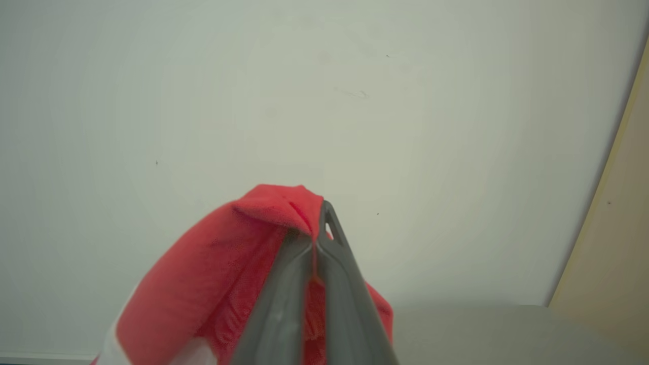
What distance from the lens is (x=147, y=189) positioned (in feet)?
1.797

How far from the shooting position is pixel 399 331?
1.616ft

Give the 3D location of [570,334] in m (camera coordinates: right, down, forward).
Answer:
(0.608, 0.330, 0.574)

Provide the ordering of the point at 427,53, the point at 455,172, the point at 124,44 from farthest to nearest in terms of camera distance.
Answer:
the point at 455,172 > the point at 427,53 > the point at 124,44

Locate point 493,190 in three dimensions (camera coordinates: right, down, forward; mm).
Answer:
(478, -30, 690)

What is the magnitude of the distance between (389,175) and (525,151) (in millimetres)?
393

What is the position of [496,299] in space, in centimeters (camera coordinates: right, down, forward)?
(57.0, 32.6, 80.3)

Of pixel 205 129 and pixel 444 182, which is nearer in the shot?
pixel 205 129

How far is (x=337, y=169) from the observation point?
0.618 metres

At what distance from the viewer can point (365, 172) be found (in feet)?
2.067

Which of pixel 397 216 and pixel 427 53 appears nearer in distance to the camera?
pixel 427 53

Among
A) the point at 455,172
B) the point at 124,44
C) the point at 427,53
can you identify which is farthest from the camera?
the point at 455,172

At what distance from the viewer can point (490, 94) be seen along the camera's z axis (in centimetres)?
59.5

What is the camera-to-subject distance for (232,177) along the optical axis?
1.895 feet

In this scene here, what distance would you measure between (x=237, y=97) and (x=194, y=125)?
0.112 metres

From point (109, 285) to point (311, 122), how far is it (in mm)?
627

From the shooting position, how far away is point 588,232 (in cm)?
67.2

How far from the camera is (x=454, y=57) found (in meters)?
0.565

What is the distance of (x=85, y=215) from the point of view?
533 mm

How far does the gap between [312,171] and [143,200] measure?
1.288ft

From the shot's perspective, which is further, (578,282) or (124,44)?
(578,282)

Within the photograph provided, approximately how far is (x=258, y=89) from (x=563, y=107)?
2.562 feet

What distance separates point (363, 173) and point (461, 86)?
1.014 feet
